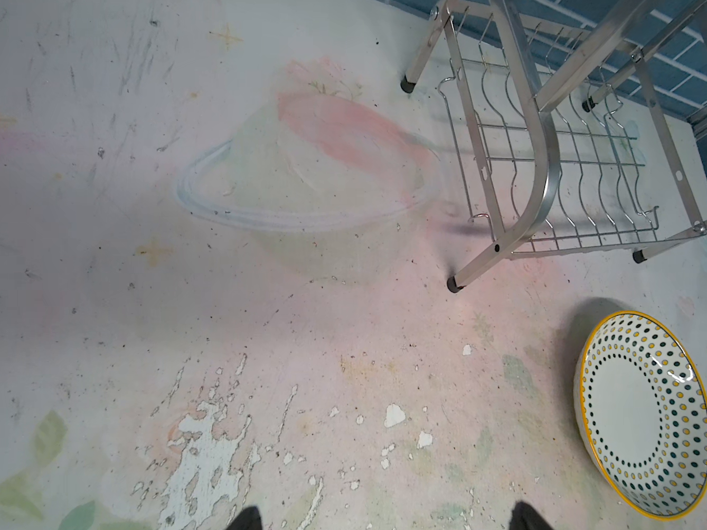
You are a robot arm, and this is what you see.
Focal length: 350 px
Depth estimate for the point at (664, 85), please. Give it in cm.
Depth: 59.0 cm.

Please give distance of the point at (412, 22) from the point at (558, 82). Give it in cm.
Approximately 29.3 cm.

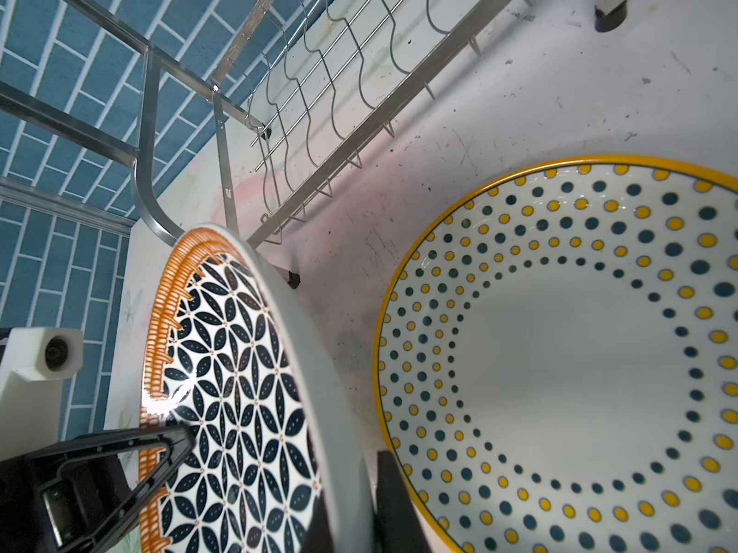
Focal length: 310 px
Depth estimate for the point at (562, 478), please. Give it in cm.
Depth: 16.9 cm.

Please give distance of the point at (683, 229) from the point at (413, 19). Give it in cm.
Approximately 29.2 cm.

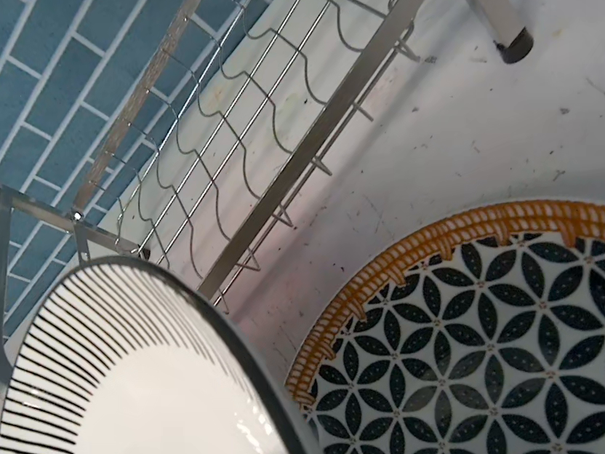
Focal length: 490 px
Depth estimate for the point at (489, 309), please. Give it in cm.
Depth: 22.1 cm.

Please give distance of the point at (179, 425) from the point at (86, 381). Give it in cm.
Approximately 4.9 cm.

